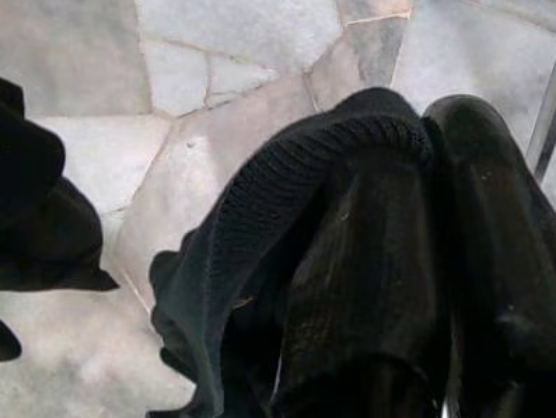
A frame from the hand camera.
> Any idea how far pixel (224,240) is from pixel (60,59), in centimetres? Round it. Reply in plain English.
distance from pixel (224,240) to pixel (60,59) is roughly 73cm
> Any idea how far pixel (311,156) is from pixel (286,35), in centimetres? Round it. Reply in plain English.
distance from pixel (311,156) to pixel (286,35) is roughly 74cm
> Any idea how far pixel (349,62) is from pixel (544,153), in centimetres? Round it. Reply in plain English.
distance from pixel (349,62) to pixel (544,153) is roughly 30cm
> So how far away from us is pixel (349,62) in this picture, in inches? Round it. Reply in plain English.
Measured from the camera, pixel (349,62) is 31in away.
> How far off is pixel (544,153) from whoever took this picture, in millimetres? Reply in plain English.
The camera is separated from pixel (544,153) by 629mm.
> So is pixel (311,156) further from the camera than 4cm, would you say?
yes
